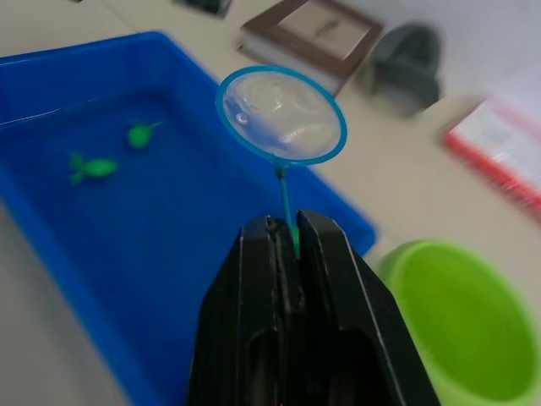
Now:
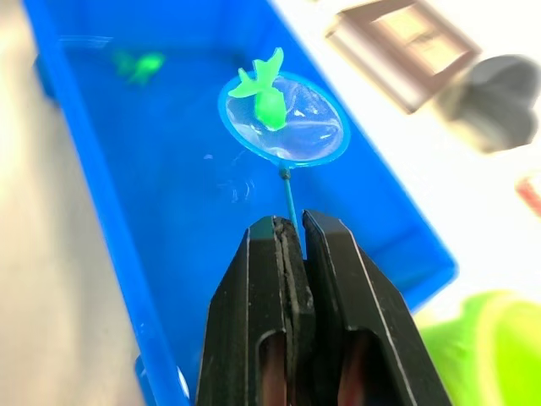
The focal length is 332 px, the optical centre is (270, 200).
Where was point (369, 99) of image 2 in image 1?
hidden
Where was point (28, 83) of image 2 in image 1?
out of view
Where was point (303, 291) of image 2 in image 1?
on the gripper
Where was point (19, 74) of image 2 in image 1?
out of view
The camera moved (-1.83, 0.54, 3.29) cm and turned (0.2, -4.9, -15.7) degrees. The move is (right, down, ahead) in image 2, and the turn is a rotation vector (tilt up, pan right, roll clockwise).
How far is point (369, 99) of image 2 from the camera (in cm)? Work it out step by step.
Same point in image 1: hidden, so can't triangulate
Depth ≈ 39.5 cm
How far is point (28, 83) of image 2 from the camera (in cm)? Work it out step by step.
Same point in image 1: out of view, so can't triangulate
Depth ≈ 22.2 cm
